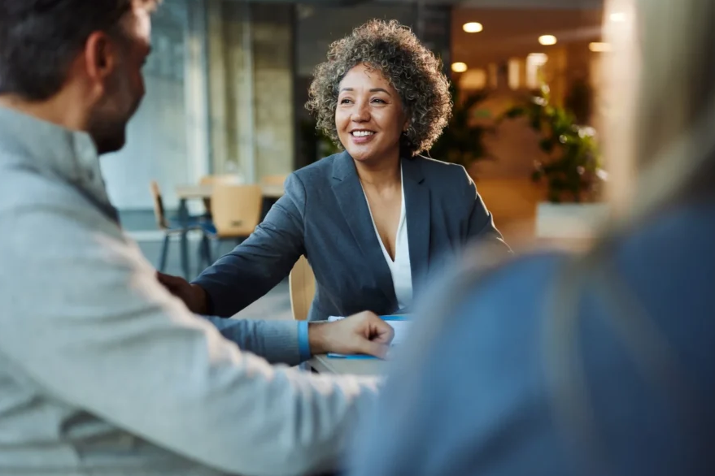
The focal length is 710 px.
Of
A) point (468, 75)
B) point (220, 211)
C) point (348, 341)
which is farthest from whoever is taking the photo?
point (468, 75)

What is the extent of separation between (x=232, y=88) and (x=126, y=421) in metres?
7.75

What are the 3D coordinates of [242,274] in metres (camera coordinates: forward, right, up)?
(1.89, -0.31, -0.10)

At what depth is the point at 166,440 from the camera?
0.80 meters

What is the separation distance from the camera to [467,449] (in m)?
0.41

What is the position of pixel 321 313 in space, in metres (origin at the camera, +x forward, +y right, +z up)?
(2.15, -0.11, -0.23)

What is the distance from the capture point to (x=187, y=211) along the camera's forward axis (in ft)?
21.1

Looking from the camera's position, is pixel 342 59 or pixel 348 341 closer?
pixel 348 341

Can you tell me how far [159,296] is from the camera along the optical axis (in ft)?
2.68

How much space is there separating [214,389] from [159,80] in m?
7.68

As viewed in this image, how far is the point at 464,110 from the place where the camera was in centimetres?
819

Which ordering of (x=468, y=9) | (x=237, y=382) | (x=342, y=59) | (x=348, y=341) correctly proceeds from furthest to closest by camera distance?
1. (x=468, y=9)
2. (x=342, y=59)
3. (x=348, y=341)
4. (x=237, y=382)

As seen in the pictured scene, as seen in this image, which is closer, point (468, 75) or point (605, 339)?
point (605, 339)

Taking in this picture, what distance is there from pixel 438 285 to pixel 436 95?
1.98m

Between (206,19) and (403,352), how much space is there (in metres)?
8.13

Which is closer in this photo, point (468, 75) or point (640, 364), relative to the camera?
point (640, 364)

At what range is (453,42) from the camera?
1023 cm

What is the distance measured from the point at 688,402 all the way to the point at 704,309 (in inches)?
2.1

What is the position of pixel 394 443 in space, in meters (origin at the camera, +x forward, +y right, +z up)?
(0.44, 0.02, -0.13)

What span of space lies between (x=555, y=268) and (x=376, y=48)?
195 centimetres

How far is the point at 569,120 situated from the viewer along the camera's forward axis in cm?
777

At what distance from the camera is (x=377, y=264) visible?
204 cm

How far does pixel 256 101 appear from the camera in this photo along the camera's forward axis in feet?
27.1
